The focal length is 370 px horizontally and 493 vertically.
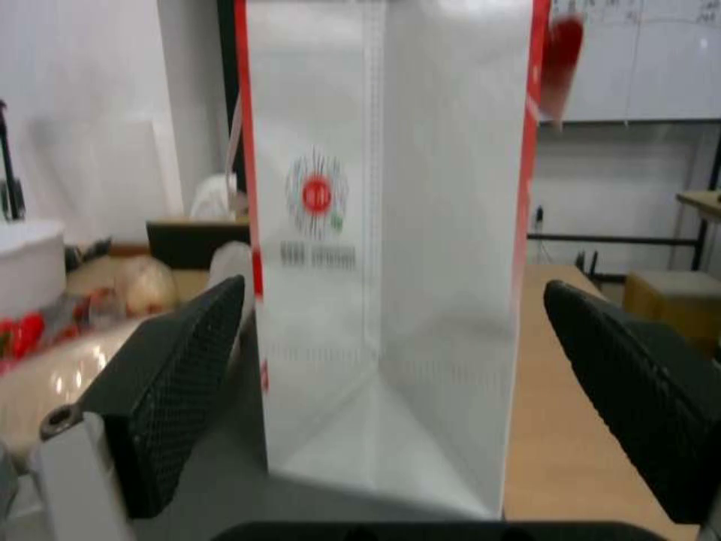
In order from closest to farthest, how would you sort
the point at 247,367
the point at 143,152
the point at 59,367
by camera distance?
the point at 59,367 → the point at 247,367 → the point at 143,152

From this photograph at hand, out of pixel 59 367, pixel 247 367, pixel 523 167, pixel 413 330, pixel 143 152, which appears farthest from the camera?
pixel 143 152

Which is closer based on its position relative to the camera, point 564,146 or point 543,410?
point 543,410

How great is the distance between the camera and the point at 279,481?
0.305m

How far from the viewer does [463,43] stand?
0.682 ft

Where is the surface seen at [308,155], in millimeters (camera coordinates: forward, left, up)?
(244, 36, 60)

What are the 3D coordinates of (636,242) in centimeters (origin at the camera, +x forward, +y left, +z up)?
(262.0, -199.0, 18.0)

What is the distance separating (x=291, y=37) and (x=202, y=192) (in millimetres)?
594

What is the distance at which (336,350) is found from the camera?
10.83 inches

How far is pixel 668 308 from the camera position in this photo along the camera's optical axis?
1.506m

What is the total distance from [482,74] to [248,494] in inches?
11.25

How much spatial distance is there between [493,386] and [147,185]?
785 millimetres

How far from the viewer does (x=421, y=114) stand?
8.81 inches

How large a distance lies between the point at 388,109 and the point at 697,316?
186.3 cm

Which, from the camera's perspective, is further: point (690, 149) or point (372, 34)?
point (690, 149)

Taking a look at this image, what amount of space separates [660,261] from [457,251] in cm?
329.9

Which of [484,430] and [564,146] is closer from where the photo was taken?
[484,430]

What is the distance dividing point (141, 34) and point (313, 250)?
728 millimetres

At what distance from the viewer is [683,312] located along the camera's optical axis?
149.6 centimetres

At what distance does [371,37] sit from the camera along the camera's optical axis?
0.727 ft

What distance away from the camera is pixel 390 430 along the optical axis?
28.1cm

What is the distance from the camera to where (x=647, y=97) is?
2.203 metres

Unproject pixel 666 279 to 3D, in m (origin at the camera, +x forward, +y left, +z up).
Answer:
(1.583, -1.334, -0.012)
